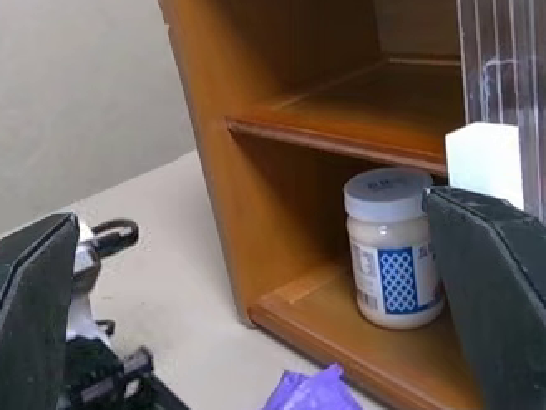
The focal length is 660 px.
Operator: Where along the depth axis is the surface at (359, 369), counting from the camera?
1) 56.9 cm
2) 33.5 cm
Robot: 2
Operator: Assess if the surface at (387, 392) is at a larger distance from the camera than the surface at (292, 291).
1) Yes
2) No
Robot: 2
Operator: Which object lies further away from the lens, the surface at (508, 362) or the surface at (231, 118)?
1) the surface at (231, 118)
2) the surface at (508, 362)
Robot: 1
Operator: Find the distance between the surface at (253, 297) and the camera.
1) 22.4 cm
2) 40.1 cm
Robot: 2
